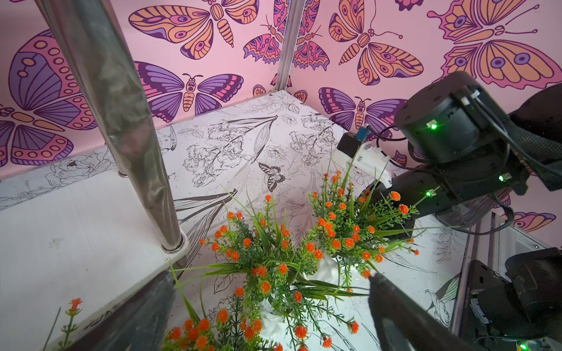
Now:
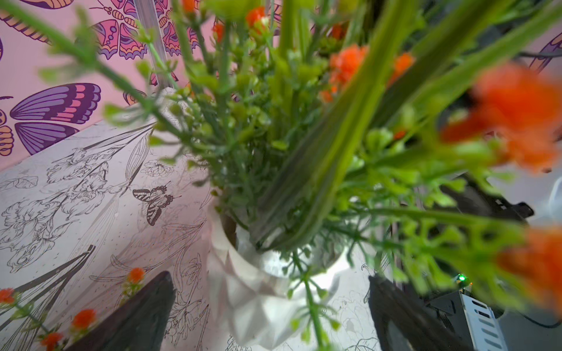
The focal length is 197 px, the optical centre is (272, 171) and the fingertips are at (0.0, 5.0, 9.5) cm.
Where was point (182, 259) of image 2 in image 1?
[289, 222]
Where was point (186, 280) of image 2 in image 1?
[292, 237]
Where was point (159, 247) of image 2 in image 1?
[275, 208]
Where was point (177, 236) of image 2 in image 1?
[286, 205]
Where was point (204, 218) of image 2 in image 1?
[305, 202]
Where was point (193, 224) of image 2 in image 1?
[298, 202]
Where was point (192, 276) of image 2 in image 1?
[295, 236]
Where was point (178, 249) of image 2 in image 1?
[287, 214]
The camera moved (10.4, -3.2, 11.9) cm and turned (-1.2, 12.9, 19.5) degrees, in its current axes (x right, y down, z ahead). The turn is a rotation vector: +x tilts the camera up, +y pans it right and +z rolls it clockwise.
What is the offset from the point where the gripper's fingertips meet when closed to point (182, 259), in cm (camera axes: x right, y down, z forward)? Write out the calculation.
Same point in image 1: (289, 222)
Lens distortion: small
Without the rotation = (289, 222) rotated by (1.2, -12.9, -19.5) degrees = (261, 216)
Shift in x = 261 − 182 = 79 px
Pixels from centre = 261 − 272 = -11 px
Depth = (focal length × move right − pixels from centre × move ahead) / shift = (197 × 10.4 − (-11) × 11.9) / 79 = (2048.8 − (-130.9)) / 79 = 2179.7 / 79 = 27.6 cm
Right of the camera ≈ -12.5 cm
Down from the camera ≈ 11.6 cm
From the fingertips = (right, down, depth) − fingertips = (-12.5, 11.6, 27.6) − (0.0, 5.0, 9.5) = (-12.5, 6.6, 18.1) cm
Between the fingers? no
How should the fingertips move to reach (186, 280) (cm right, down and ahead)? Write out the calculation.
Same point in image 1: (292, 237)
Lens distortion: small
Without the rotation = (292, 237) rotated by (1.2, -12.9, -19.5) degrees = (268, 229)
Shift in x = 268 − 186 = 82 px
Pixels from centre = 268 − 272 = -4 px
Depth = (focal length × move right − pixels from centre × move ahead) / shift = (197 × 10.4 − (-4) × 11.9) / 82 = (2048.8 − (-47.6)) / 82 = 2096.4 / 82 = 25.6 cm
Right of the camera ≈ -11.1 cm
Down from the camera ≈ 13.3 cm
From the fingertips = (right, down, depth) − fingertips = (-11.1, 13.3, 25.6) − (0.0, 5.0, 9.5) = (-11.1, 8.3, 16.1) cm
Between the fingers? no
